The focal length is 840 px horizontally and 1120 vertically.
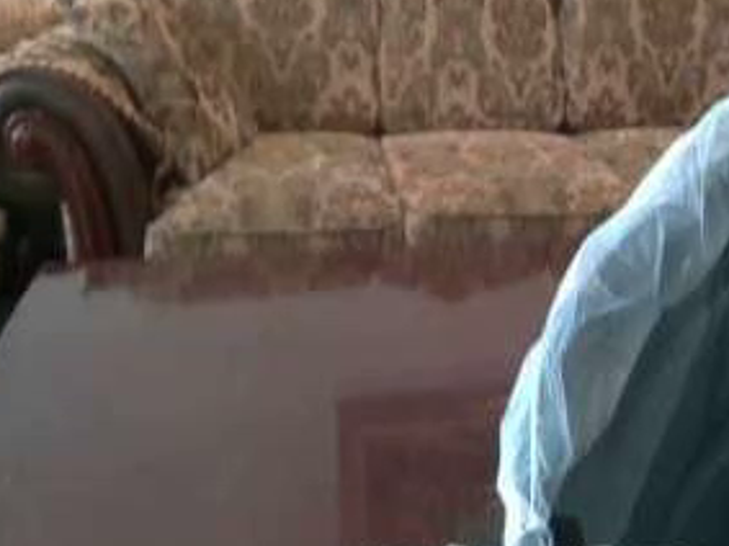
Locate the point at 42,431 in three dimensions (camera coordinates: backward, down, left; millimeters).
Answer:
(-978, 130, 351)

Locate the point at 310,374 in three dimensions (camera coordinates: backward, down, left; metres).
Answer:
(-1.091, 0.096, 0.067)

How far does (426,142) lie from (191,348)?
1191 millimetres

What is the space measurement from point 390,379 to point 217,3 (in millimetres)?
1404

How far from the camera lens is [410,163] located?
2045 millimetres

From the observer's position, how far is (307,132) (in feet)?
7.47

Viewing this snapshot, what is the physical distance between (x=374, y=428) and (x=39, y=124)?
105.9 centimetres

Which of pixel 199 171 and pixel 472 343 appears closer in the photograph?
pixel 472 343

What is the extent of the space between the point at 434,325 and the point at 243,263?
0.36 metres

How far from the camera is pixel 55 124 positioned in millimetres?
1743

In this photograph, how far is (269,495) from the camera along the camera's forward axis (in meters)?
0.87

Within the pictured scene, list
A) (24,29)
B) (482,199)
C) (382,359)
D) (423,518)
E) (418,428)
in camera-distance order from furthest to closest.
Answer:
(24,29), (482,199), (382,359), (418,428), (423,518)

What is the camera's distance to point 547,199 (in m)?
1.83

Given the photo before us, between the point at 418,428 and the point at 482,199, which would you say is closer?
the point at 418,428

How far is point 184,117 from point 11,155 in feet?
1.13

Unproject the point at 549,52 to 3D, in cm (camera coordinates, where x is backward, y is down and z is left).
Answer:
(-236.5, -47.8, -53.3)

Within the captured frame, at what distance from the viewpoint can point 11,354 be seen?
1.13 m

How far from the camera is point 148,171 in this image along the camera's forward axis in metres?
1.84

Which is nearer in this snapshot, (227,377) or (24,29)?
(227,377)

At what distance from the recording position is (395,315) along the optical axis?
125.0 centimetres

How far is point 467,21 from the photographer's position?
2.33 metres

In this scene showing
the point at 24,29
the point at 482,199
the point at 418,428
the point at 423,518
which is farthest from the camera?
the point at 24,29

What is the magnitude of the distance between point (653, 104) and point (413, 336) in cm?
147.7
